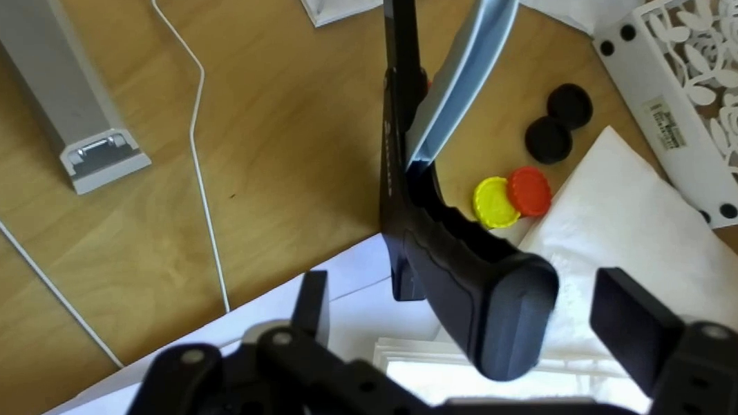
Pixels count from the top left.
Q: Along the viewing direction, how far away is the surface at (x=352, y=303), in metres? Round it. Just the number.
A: 0.27
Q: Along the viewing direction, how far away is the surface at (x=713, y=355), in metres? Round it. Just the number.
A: 0.11
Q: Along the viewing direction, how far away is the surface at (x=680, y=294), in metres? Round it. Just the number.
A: 0.33
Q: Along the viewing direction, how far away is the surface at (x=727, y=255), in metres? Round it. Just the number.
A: 0.35
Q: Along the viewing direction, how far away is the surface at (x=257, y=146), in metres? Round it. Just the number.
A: 0.28
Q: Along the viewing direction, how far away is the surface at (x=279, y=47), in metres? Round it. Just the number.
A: 0.29
